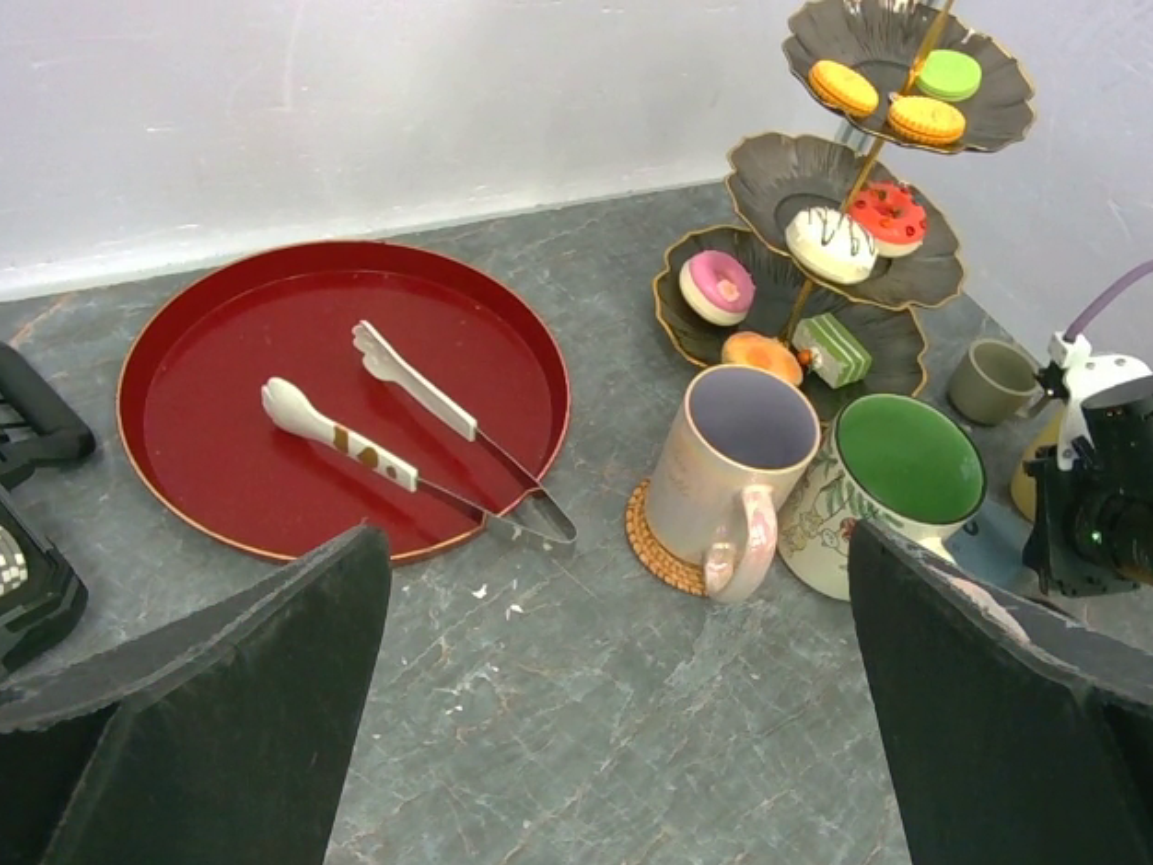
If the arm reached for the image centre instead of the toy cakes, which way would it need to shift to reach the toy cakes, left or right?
right

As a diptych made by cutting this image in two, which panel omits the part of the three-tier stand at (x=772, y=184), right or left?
left

